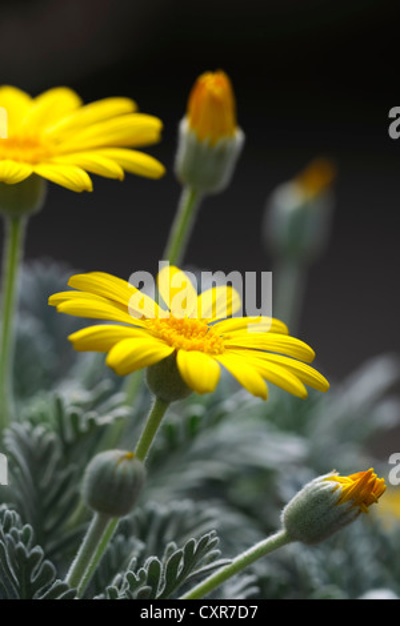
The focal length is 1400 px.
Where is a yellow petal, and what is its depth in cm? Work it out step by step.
Location: (116, 133)
Edges: (60, 144), (162, 124)
Apparent size = sqrt((162 - 60)^2 + (144 - 124)^2) = 104 px
Physical size: about 2.0 cm
Depth = focal length * physical size / apparent size = 1400 * 2.0 / 104 = 26.9 cm
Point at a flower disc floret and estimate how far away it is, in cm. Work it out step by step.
Location: (188, 334)
Edges: (148, 322), (224, 346)
Apparent size = sqrt((224 - 148)^2 + (346 - 322)^2) = 80 px
Physical size: about 1.3 cm
Depth = focal length * physical size / apparent size = 1400 * 1.3 / 80 = 22.8 cm
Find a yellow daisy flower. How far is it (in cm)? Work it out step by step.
Location: (188, 334)
Edges: (52, 297), (327, 382)
Apparent size = sqrt((327 - 52)^2 + (382 - 297)^2) = 288 px
Physical size: about 4.7 cm
Depth = focal length * physical size / apparent size = 1400 * 4.7 / 288 = 22.8 cm
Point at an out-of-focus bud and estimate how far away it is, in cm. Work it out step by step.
Location: (208, 135)
Edges: (203, 192), (218, 71)
Apparent size = sqrt((218 - 203)^2 + (192 - 71)^2) = 122 px
Physical size: about 2.4 cm
Depth = focal length * physical size / apparent size = 1400 * 2.4 / 122 = 27.5 cm
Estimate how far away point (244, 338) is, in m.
0.237
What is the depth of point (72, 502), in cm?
26.8
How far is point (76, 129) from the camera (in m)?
0.275
